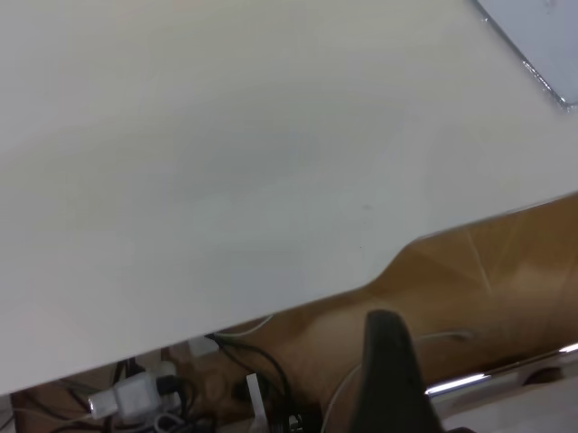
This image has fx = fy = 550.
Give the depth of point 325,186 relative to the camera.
0.444 meters.
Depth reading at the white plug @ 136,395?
1.001 meters.
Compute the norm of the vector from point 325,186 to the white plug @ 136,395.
0.723 meters.
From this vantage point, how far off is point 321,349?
1.198 meters.
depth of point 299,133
0.454 meters.
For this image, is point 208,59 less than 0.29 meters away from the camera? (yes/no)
No.
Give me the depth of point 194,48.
0.473 meters.
